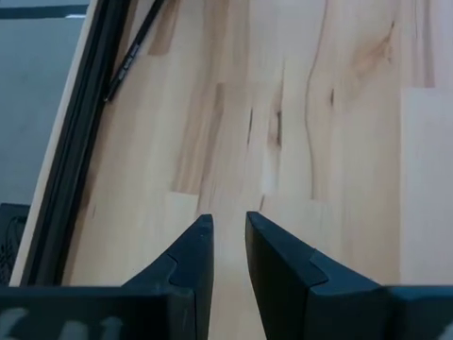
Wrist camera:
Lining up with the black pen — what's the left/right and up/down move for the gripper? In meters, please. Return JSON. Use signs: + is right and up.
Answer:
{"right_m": -0.069, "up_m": 0.060}
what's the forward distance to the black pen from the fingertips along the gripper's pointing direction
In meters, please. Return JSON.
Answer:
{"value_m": 0.180}
